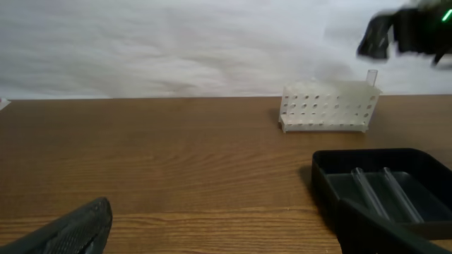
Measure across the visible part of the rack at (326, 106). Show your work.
True size: about 19.0 cm
Opposite edges: (281, 101), (377, 101)
Size in the image = 377 - 281 = 96 px
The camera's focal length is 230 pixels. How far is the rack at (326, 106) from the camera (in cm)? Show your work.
Depth = focal length * true size / size in the image = 230 * 19.0 / 96 = 45.5 cm
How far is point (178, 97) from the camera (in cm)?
64.1
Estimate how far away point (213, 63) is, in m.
0.59
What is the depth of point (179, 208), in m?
0.31
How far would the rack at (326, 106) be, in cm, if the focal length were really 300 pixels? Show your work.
Depth = focal length * true size / size in the image = 300 * 19.0 / 96 = 59.4 cm
